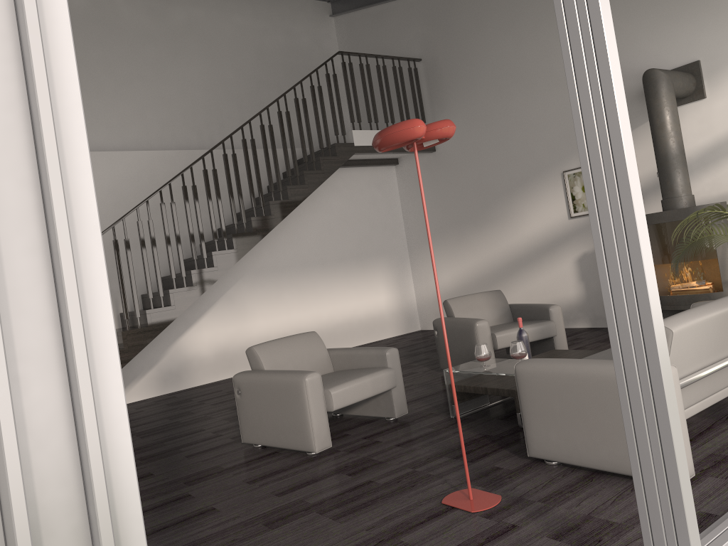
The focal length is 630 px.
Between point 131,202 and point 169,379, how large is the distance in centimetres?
221

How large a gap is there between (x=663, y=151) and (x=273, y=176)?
503cm

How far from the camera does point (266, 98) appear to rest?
33.1ft

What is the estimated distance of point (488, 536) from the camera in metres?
2.58

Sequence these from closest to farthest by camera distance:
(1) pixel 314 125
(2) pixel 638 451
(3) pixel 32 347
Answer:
(3) pixel 32 347
(2) pixel 638 451
(1) pixel 314 125

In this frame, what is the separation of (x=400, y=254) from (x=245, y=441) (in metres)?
5.85

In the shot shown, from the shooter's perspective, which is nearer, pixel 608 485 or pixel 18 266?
pixel 18 266

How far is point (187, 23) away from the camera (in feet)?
31.0

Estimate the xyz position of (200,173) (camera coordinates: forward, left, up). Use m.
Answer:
(8.23, 2.13, 0.98)

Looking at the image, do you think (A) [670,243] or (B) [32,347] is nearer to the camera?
(B) [32,347]

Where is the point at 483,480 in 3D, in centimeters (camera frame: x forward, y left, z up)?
(320, -61, -118)

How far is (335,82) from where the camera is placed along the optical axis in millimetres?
8461

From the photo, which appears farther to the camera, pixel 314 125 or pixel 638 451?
pixel 314 125

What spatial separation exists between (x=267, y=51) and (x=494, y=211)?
457cm

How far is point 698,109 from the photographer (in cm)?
635

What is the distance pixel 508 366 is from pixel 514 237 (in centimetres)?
440

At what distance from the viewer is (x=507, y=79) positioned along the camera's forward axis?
27.0 ft

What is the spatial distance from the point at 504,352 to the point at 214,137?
5409mm

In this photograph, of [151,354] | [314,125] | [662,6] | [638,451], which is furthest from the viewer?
[314,125]

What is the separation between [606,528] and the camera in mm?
2486

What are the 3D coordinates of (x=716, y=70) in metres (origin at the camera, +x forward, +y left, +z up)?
(6.18, -3.46, 1.75)

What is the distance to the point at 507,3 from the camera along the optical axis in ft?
26.5

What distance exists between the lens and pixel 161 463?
177 inches
